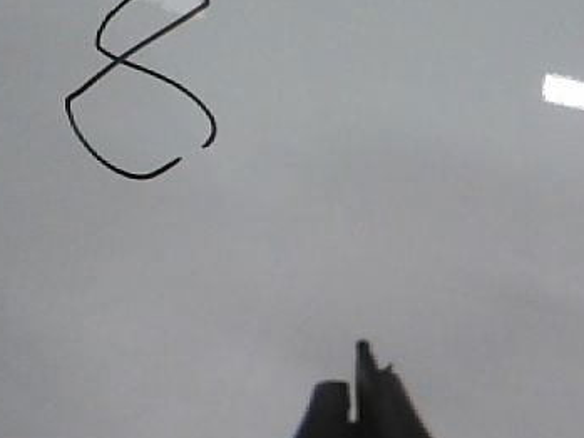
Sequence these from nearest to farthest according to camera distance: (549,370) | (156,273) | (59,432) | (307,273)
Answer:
1. (549,370)
2. (307,273)
3. (156,273)
4. (59,432)

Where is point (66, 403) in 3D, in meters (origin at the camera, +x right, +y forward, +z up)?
(-0.117, 0.439, -0.096)

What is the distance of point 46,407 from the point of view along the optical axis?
1.454 ft

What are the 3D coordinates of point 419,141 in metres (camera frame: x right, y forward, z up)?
(0.056, 0.361, 0.034)

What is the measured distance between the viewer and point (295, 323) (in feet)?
1.27

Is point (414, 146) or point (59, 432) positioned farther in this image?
point (59, 432)

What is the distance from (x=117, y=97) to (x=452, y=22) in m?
0.17

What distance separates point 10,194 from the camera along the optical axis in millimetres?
438

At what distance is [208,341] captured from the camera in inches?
15.92

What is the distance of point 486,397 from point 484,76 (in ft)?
0.46

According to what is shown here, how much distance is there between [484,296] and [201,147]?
0.494 feet

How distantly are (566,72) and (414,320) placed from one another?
125 mm

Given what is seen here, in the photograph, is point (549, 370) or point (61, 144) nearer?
point (549, 370)

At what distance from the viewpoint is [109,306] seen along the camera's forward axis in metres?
0.42

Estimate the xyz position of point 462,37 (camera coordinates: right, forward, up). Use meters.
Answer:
(0.073, 0.351, 0.078)

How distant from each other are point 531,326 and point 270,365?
0.12m

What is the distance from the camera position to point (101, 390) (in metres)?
0.43

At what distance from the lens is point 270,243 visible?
388 mm

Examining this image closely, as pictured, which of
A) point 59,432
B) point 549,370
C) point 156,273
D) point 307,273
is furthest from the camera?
point 59,432

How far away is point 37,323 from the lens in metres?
0.44

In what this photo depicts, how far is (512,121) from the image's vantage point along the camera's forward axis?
1.135 feet

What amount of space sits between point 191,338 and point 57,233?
9.0 cm

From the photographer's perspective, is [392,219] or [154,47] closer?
[392,219]
